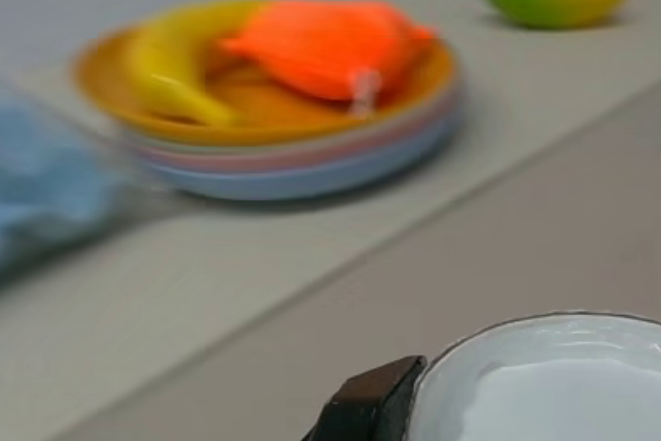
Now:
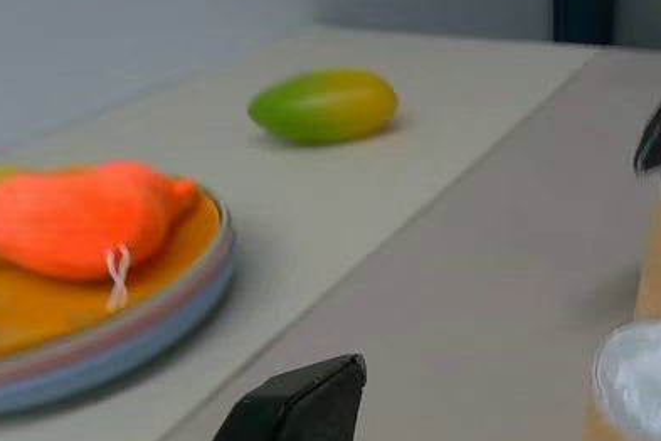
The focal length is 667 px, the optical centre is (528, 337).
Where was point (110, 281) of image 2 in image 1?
[351, 102]
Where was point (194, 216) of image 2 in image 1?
[431, 61]
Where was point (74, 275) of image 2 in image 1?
[322, 92]
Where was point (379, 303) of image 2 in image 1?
[590, 172]
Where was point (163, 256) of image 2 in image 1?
[398, 92]
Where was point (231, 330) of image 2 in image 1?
[447, 172]
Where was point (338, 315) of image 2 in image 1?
[550, 176]
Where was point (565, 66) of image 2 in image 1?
out of view
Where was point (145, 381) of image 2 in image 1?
[368, 200]
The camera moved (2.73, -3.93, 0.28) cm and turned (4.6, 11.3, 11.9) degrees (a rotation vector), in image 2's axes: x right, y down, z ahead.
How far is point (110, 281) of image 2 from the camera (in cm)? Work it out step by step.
Match in image 1: (351, 102)
Lens distortion: too large to triangulate
Estimated depth ≈ 33.3 cm
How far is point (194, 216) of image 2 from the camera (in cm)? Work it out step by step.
Match in image 1: (431, 61)
Lens distortion: small
With the camera's turn undone = (431, 61) rotated by (-4.6, -11.3, -11.9) degrees = (244, 148)
Parallax in y = 148 - 216 = -68 px
Pixels from centre = 148 - 337 = -189 px
Depth = (focal length * move down - pixels from centre * move ahead) / parallax = (667 * (-3.93) - (-189) * 0.28) / (-68) = (-2621.31 - (-52.92)) / (-68) = -2568.39 / (-68) = 37.8 cm
